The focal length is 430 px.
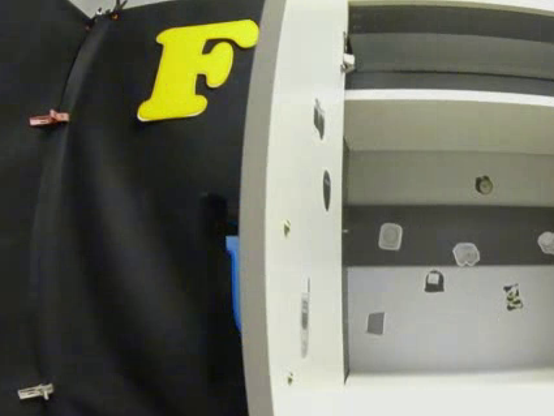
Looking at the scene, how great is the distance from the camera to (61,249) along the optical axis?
428mm

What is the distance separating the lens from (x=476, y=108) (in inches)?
8.87

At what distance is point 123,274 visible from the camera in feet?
1.39

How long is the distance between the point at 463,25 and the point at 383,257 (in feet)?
0.68

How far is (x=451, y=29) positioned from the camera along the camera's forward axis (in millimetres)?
244

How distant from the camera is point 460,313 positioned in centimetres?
30.3

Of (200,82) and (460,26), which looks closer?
(460,26)

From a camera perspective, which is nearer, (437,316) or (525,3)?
(525,3)

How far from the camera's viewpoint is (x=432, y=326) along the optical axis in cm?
30.8

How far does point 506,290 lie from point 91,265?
1.343 feet

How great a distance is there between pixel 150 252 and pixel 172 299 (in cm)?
5.8

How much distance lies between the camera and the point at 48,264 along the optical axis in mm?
423

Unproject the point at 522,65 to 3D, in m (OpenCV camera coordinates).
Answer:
(0.179, -0.136, 0.276)

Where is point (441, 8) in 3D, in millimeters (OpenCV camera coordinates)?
(87, -143, 219)

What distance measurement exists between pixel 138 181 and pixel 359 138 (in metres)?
0.24

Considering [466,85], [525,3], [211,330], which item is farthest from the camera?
[211,330]

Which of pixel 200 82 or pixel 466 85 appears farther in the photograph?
pixel 200 82

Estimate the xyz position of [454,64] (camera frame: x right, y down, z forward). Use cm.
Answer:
(12.7, -13.2, 29.3)

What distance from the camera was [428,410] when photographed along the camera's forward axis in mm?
221

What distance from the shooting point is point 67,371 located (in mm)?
412

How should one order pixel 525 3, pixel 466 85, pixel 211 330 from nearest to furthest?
pixel 525 3
pixel 466 85
pixel 211 330

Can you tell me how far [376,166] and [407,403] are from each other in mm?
209

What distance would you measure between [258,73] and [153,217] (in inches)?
13.44
